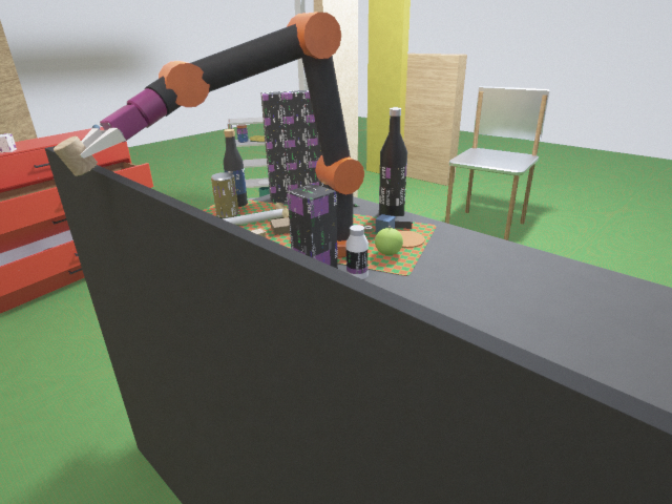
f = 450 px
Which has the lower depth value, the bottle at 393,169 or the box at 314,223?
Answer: the box
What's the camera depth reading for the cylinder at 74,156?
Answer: 74.6 cm
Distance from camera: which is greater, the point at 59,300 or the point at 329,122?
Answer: the point at 59,300
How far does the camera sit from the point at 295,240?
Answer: 93.3 cm
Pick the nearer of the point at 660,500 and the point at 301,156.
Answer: the point at 660,500
